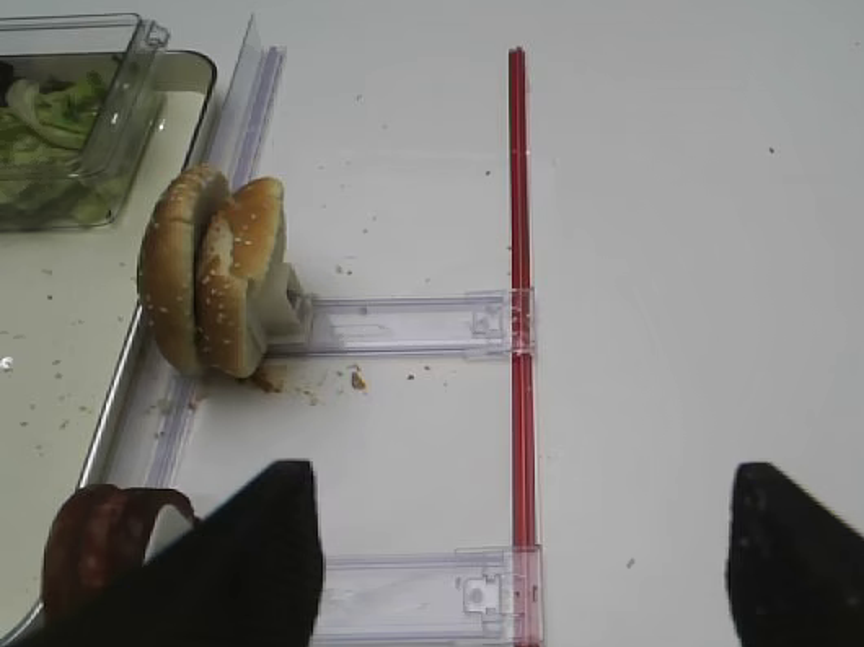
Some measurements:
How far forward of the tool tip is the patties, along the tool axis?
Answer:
12.9 centimeters
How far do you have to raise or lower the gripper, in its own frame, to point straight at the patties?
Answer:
down: 10.4 centimeters
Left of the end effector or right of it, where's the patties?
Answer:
left
